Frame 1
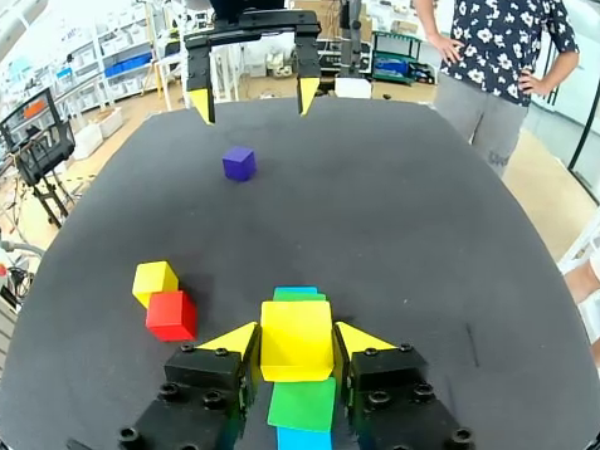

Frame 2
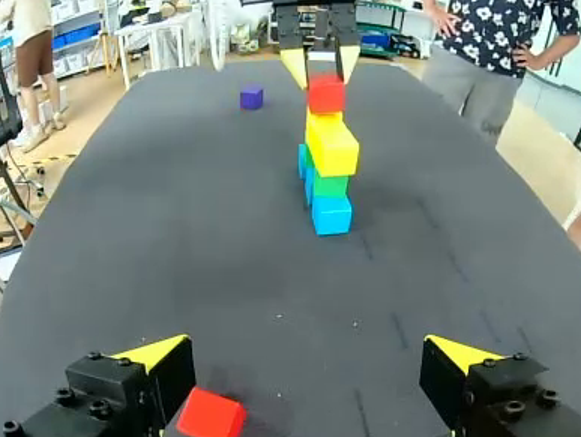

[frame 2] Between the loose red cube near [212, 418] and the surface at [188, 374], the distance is 7.2cm.
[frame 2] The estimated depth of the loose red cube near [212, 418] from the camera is 14.9cm.
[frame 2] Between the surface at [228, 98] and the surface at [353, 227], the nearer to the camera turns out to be the surface at [353, 227].
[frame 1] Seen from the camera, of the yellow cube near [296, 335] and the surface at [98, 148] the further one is the surface at [98, 148].
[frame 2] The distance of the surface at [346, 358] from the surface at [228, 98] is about 48.2cm.
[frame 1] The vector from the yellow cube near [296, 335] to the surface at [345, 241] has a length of 16.7cm.
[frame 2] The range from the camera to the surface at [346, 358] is 20.8cm.
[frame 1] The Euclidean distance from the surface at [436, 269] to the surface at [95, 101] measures 511.7cm.
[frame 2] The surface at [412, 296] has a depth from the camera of 24.6cm.
